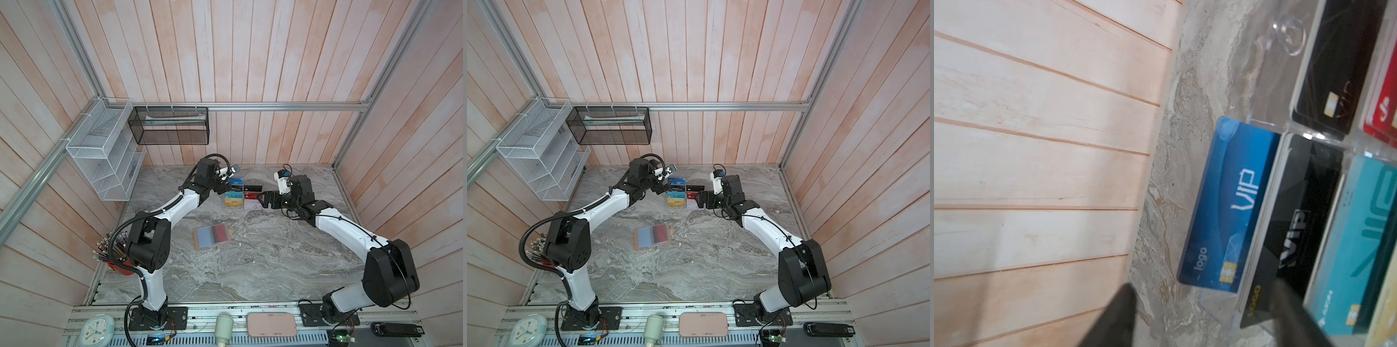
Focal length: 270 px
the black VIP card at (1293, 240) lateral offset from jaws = Right 5 centimeters
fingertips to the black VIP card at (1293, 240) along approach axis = 4 centimeters
